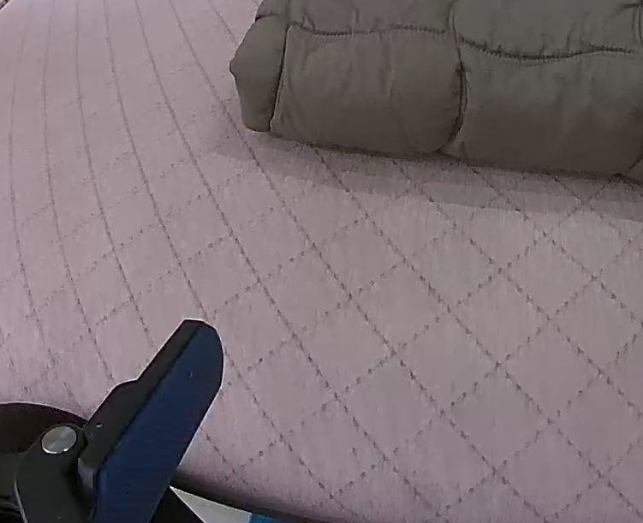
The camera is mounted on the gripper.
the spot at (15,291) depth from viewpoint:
301 mm
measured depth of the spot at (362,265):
267 mm
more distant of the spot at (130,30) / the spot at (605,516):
The spot at (130,30)
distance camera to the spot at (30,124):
386 mm
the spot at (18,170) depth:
357 mm
